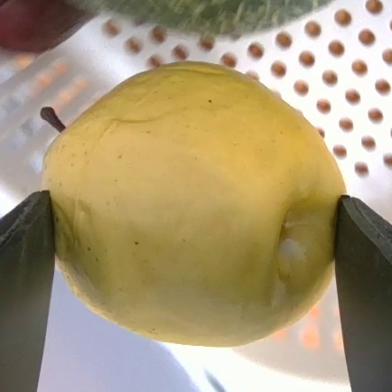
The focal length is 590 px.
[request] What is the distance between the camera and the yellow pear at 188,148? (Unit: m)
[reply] Approximately 0.125 m
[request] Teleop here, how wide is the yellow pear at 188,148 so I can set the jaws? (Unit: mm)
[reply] Approximately 70 mm
